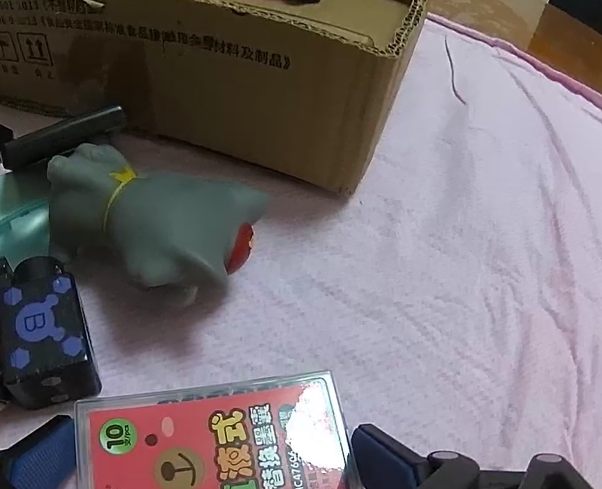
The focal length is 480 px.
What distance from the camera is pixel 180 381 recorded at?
152mm

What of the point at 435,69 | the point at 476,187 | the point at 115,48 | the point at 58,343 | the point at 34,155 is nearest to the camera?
the point at 58,343

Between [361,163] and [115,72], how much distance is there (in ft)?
0.37

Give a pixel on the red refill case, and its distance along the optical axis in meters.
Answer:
(220, 472), 0.126 meters

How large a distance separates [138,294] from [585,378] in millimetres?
192

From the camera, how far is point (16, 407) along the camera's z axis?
134 mm

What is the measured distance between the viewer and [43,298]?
133 mm

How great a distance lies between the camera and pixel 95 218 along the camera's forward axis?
0.482 feet

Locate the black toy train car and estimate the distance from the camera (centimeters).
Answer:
(29, 338), 12.4 centimeters

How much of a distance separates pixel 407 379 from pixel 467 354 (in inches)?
1.14

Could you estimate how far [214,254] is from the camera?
141 millimetres

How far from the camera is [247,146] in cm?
20.2

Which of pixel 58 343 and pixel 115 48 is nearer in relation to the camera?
pixel 58 343

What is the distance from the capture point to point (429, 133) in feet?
0.84

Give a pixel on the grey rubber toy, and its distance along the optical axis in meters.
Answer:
(156, 224), 0.140 meters

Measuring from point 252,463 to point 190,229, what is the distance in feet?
0.24

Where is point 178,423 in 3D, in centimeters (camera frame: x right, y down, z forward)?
(-3.6, 5.4, 13.2)

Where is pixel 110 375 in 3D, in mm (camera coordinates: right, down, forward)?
(-65, 44, 149)

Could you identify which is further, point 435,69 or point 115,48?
point 435,69

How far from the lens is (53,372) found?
0.12m
